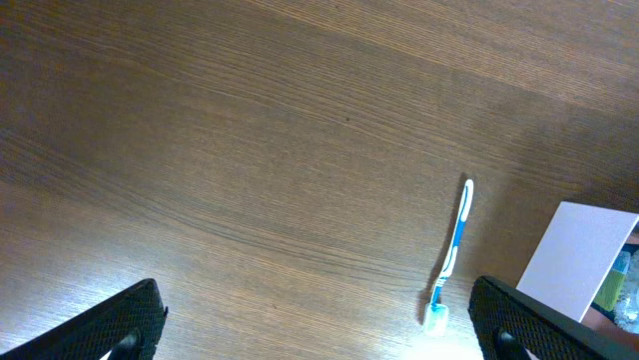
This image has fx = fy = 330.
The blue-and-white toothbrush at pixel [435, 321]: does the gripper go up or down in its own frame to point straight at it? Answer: The gripper should go down.
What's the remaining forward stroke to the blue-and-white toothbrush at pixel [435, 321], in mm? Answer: About 202 mm along the axis.
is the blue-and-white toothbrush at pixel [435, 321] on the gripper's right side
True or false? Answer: true
